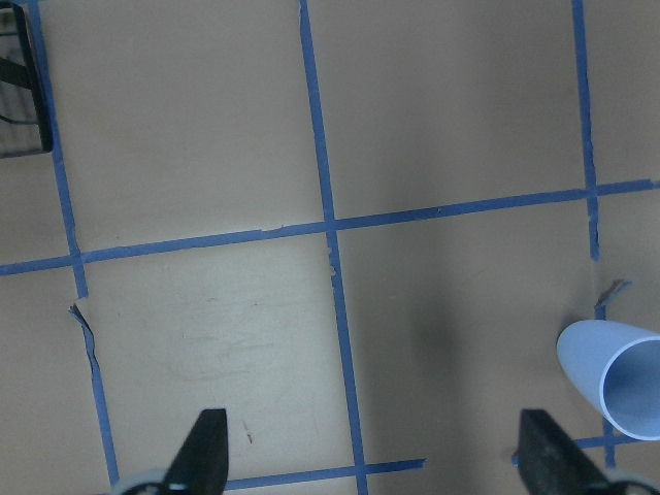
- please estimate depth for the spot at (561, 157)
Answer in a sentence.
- The spot at (561, 157) lies at roughly 17.1 inches from the camera.
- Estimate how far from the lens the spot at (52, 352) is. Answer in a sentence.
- Relative to the camera, the spot at (52, 352) sits at a depth of 18.1 inches.
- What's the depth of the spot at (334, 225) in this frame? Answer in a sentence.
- From the look of it, the spot at (334, 225) is 17.5 inches from the camera.
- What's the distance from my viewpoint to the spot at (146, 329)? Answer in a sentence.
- The range from the camera to the spot at (146, 329) is 17.9 inches.
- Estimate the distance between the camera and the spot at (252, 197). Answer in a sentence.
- The depth of the spot at (252, 197) is 17.4 inches.
